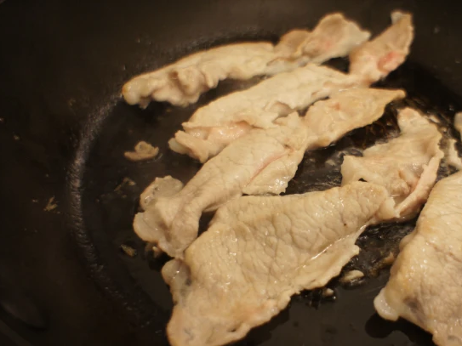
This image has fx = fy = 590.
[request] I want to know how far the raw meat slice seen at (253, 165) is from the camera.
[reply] I'd say 22.7 centimetres.
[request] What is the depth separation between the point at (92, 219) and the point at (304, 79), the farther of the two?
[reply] 3.9 centimetres.
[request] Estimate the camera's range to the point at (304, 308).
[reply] It's roughly 20.5 centimetres from the lens.
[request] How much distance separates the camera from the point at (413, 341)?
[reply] Its depth is about 20.0 centimetres.
